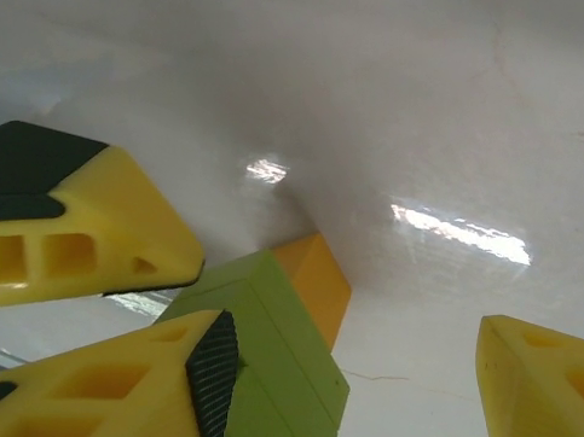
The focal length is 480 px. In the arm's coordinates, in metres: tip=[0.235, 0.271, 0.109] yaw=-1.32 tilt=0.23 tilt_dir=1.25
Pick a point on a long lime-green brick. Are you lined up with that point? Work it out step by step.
Long lime-green brick: pixel (266, 351)
Where the gripper would land: (401, 170)
Gap right in the picture ≈ -0.027 m
Gap up in the picture ≈ -0.024 m
Picture right, in the arm's axes = (cos(yaw), sin(yaw)) = (cos(-1.32), sin(-1.32)) = (0.248, -0.969)
Picture up, in the arm's axes = (-sin(yaw), cos(yaw)) = (0.969, 0.248)
Move = gap right · picture right + gap up · picture up = -0.027 · (0.248, -0.969) + (-0.024) · (0.969, 0.248) = (-0.030, 0.020) m
New position = tip + move = (0.235, 0.271) + (-0.030, 0.020) = (0.205, 0.291) m
Length of the move = √((-0.030)² + 0.020²) = 0.036 m
Lined up (within 0.02 m)? 0.036 ≥ 0.02, so no
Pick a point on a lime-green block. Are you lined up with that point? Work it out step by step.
Lime-green block: pixel (258, 429)
Where the gripper would land: (401, 170)
Gap right in the picture ≈ -0.024 m
Gap up in the picture ≈ -0.033 m
Picture right, in the arm's axes = (cos(yaw), sin(yaw)) = (cos(-1.32), sin(-1.32)) = (0.248, -0.969)
Picture up, in the arm's axes = (-sin(yaw), cos(yaw)) = (0.969, 0.248)
Move = gap right · picture right + gap up · picture up = -0.024 · (0.248, -0.969) + (-0.033) · (0.969, 0.248) = (-0.038, 0.015) m
New position = tip + move = (0.235, 0.271) + (-0.038, 0.015) = (0.197, 0.286) m
Length of the move = √((-0.038)² + 0.015²) = 0.041 m
Lined up (within 0.02 m)? 0.041 ≥ 0.02, so no
